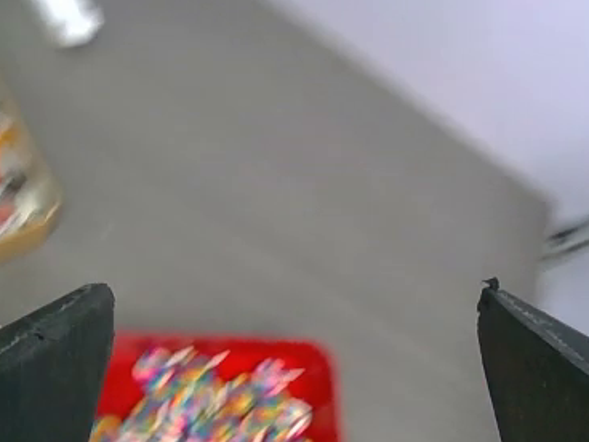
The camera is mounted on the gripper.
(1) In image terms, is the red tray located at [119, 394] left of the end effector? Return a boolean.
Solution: true
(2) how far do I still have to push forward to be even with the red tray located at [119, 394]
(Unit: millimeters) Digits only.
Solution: 109
